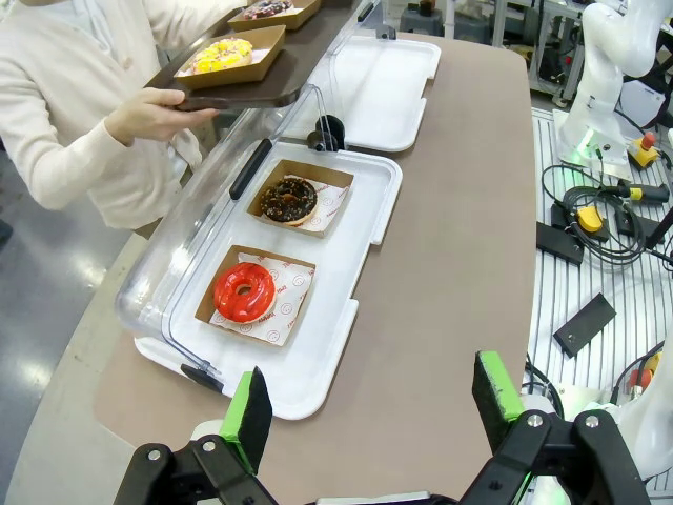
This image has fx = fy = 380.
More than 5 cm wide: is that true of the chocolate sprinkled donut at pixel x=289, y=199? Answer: Yes.
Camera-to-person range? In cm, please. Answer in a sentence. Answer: Judging by eye, the person is 51.3 cm from the camera.
